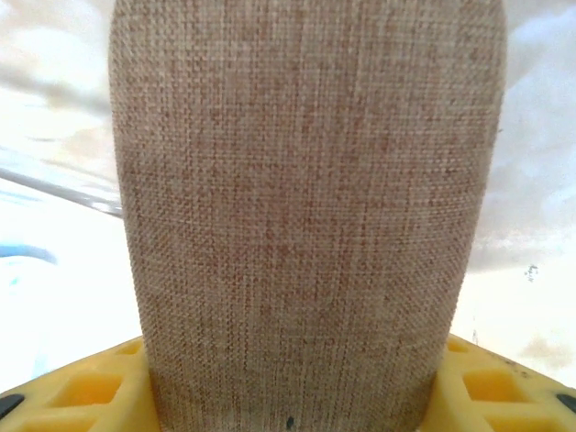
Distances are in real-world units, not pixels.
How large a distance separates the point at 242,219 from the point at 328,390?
0.034m

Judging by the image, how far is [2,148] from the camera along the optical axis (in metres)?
0.093

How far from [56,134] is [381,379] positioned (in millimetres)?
95

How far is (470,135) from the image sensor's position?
0.053 metres

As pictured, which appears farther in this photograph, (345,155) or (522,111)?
(522,111)

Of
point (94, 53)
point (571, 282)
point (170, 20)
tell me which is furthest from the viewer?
point (571, 282)

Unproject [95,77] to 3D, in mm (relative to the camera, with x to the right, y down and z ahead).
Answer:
(-47, -34, 87)

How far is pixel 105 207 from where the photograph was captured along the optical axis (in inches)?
3.87

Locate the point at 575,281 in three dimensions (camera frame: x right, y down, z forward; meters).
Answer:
(0.091, 0.021, 0.113)

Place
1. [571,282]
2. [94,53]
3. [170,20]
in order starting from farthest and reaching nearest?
[571,282] > [94,53] > [170,20]

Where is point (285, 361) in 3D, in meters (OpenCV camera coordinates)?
(0.000, 0.025, 0.061)

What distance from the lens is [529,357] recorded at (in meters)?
0.126

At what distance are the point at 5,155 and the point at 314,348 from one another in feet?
0.305

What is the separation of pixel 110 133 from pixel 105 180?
0.013 meters

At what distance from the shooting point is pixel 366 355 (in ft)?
0.201

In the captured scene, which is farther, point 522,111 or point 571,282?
point 571,282

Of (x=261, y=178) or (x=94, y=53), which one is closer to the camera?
(x=261, y=178)

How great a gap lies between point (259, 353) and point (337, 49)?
1.92 inches

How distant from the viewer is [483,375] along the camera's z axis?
2.62 inches

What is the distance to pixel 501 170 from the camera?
0.098 meters

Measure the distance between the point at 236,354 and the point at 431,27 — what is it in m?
0.058

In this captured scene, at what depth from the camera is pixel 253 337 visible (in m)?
0.060

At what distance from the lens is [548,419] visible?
53 mm
